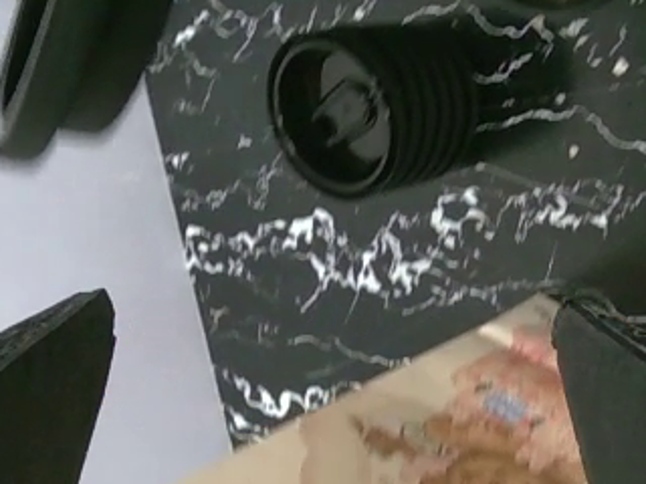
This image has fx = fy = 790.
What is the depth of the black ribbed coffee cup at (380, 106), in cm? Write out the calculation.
Physical span: about 11.0 cm
Edges: (274, 128), (476, 87)
Apparent span = sqrt((476 - 274)^2 + (128 - 87)^2) = 206 px
Depth = focal length * physical span / apparent span = 790 * 11.0 / 206 = 42.2 cm
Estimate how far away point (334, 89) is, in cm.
41.5
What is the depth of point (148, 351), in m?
0.69
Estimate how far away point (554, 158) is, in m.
0.40
